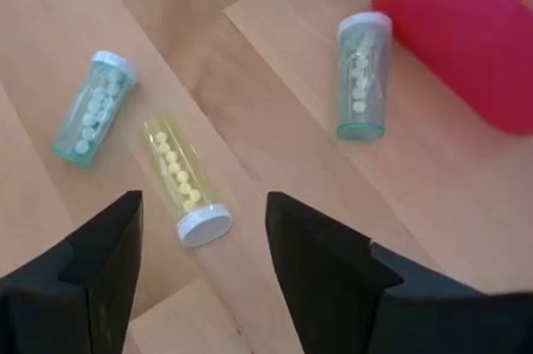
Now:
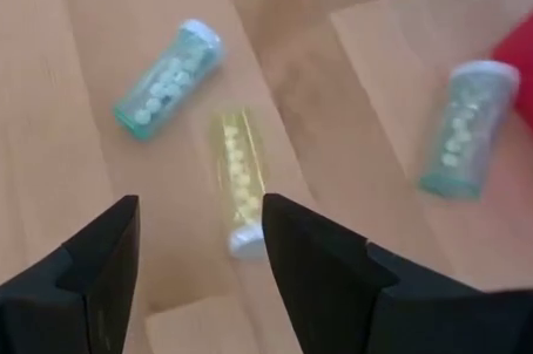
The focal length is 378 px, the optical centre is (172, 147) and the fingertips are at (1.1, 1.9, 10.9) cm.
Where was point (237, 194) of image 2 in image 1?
[179, 190]
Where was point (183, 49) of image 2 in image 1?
[100, 78]
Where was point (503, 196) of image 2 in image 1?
[413, 125]
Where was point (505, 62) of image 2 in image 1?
[373, 10]
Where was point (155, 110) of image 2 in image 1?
[91, 138]
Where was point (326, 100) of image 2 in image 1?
[239, 84]
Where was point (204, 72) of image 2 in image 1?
[123, 92]
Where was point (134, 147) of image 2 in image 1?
[81, 175]
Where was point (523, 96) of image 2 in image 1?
[402, 33]
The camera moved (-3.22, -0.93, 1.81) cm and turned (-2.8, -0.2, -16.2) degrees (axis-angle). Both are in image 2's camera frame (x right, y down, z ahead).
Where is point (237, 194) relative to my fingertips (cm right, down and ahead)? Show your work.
Match in image 1: (179, 190)
Lens distortion: small
Without the rotation = (179, 190) rotated by (2.8, 0.2, 16.2) degrees = (171, 172)
Parallax in x = 171 - 237 = -66 px
Pixels from centre = 171 - 172 = -1 px
Depth = (focal length · move right - pixels from centre · move ahead) / parallax = (378 · (-3.22) - (-1) · 1.81) / (-66) = (-1217.16 - (-1.81)) / (-66) = -1215.35 / (-66) = 18.4 cm
Right of the camera = (x - centre x) · depth / focal length = (237 - 172) · 18.4 / 378 = 3.2 cm
Down from the camera = (y - centre y) · depth / focal length = (194 - 147) · 18.4 / 378 = 2.3 cm
Offset = (right, down, depth) - fingertips = (3.2, 2.3, 18.4) - (1.1, 1.9, 10.9) = (2.1, 0.4, 7.5) cm
Between the fingers? no
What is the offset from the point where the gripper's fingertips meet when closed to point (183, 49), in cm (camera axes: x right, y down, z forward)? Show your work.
Match in image 1: (100, 78)
Lens distortion: small
Without the rotation = (100, 78) rotated by (2.8, 0.2, 16.2) degrees = (125, 42)
Parallax in x = 125 - 183 = -58 px
Pixels from centre = 125 - 172 = -47 px
Depth = (focal length · move right - pixels from centre · move ahead) / parallax = (378 · (-3.22) - (-47) · 1.81) / (-58) = (-1217.16 - (-85.07)) / (-58) = -1132.09 / (-58) = 19.5 cm
Right of the camera = (x - centre x) · depth / focal length = (183 - 172) · 19.5 / 378 = 0.6 cm
Down from the camera = (y - centre y) · depth / focal length = (49 - 147) · 19.5 / 378 = -5.1 cm
Offset = (right, down, depth) - fingertips = (0.6, -5.1, 19.5) - (1.1, 1.9, 10.9) = (-0.5, -7.0, 8.6) cm
Between the fingers? no
